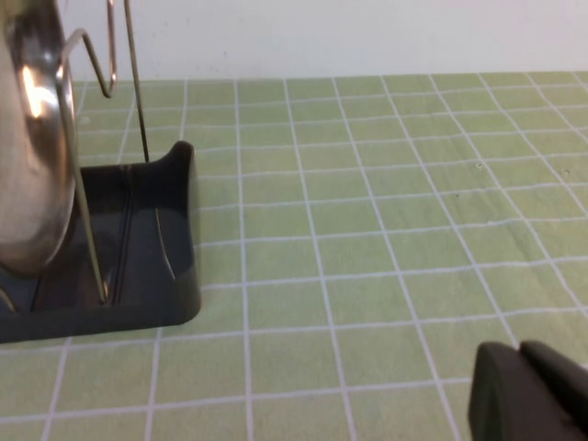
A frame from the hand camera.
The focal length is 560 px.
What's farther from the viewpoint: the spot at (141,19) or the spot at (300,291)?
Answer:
The spot at (141,19) is further.
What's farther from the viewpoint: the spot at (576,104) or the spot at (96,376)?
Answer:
The spot at (576,104) is further.
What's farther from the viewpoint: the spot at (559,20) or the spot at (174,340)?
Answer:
The spot at (559,20) is further.
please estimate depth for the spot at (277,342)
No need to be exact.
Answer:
Looks like 32 centimetres.
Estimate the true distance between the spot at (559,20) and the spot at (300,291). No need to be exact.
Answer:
Around 41 centimetres.
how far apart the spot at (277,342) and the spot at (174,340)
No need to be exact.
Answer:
They're about 6 centimetres apart.
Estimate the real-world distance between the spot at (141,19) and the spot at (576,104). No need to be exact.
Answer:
About 42 centimetres apart.
